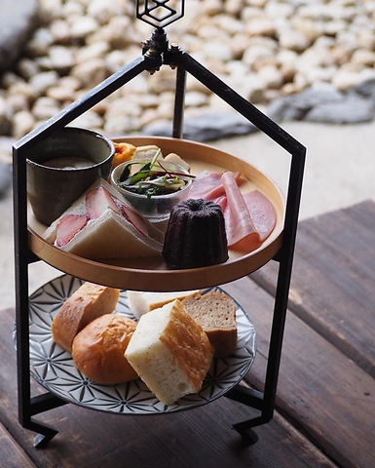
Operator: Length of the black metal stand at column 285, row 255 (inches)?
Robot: 14.6 inches
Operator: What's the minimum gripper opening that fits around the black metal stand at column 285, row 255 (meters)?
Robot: 0.230 meters
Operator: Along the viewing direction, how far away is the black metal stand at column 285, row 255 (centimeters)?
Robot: 98.2 centimeters
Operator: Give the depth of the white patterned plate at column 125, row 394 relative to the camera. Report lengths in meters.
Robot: 1.038 meters
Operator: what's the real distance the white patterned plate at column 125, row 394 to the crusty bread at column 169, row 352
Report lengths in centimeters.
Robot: 6.5 centimeters
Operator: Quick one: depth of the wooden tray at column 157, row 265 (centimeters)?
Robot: 95.9 centimeters
